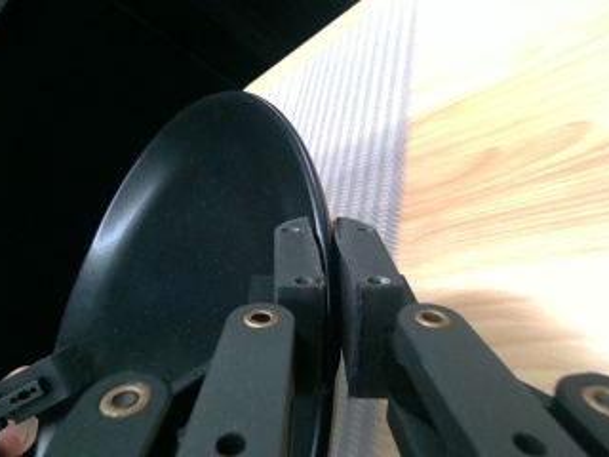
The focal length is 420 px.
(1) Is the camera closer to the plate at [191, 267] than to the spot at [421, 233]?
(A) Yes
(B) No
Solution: A
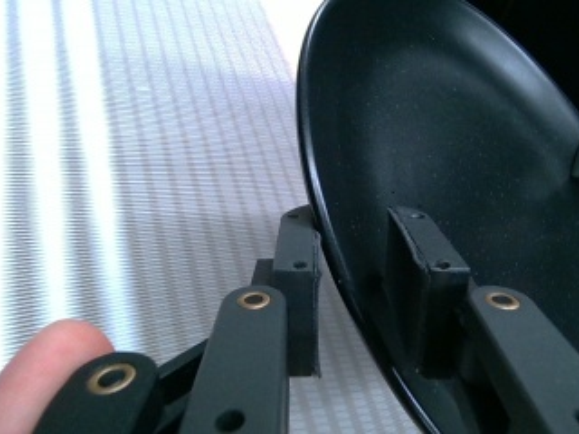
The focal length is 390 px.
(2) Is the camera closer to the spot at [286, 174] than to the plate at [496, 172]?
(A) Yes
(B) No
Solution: B
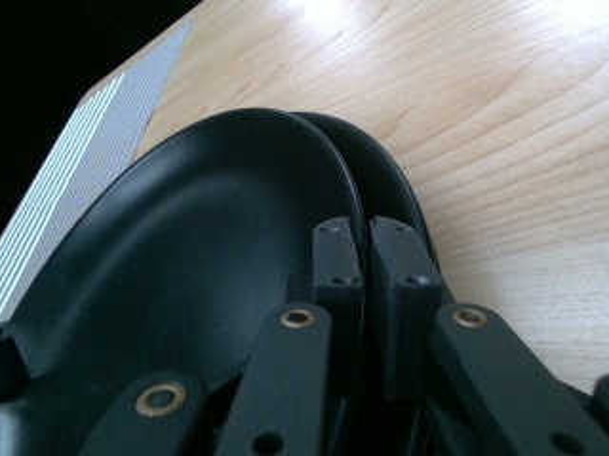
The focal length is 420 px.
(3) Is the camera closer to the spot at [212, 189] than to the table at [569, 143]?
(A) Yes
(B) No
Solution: B
